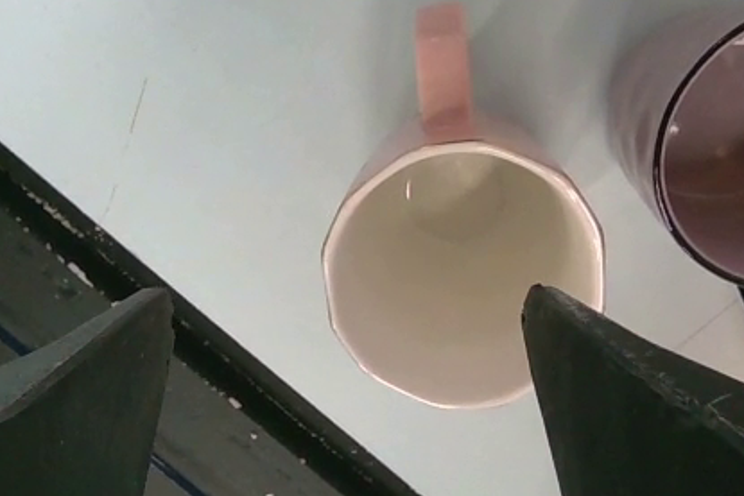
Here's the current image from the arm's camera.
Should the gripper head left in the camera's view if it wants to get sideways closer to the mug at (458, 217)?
no
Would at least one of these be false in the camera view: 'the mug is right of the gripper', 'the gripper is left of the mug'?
no
